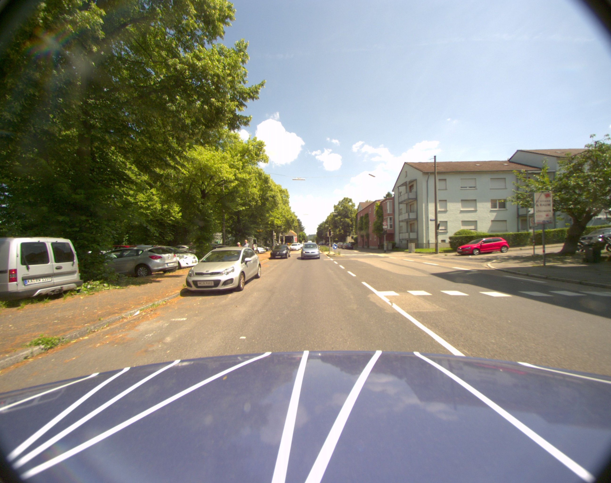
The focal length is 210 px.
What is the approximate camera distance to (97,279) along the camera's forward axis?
7.36 meters

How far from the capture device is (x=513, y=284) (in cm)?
777

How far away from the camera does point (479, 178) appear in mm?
27884

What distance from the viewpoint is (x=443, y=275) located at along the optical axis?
10.0 metres

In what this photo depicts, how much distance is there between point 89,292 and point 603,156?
81.8 ft

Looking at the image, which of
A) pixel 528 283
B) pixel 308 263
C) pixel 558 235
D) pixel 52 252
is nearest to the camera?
pixel 52 252

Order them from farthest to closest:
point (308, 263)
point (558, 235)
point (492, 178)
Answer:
point (492, 178), point (558, 235), point (308, 263)

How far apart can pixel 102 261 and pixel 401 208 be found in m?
35.6

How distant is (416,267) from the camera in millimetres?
13004

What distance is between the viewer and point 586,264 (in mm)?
10956

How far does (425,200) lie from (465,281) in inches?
885

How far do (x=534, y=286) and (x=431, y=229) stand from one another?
2243cm

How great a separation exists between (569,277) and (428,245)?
20.1 metres

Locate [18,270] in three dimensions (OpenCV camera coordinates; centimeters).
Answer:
(-675, 63, 502)

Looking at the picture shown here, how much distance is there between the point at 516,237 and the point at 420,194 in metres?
10.9

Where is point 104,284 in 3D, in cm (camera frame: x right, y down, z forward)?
(-699, 141, 742)

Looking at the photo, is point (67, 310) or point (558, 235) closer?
point (67, 310)

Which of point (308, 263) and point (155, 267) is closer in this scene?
point (155, 267)

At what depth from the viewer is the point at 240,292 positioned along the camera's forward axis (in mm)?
6915

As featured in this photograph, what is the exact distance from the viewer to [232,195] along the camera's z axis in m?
18.0

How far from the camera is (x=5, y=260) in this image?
484 centimetres

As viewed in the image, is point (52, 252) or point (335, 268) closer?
point (52, 252)

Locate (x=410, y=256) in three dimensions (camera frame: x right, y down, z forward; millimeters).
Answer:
(11018, 1283, 22710)
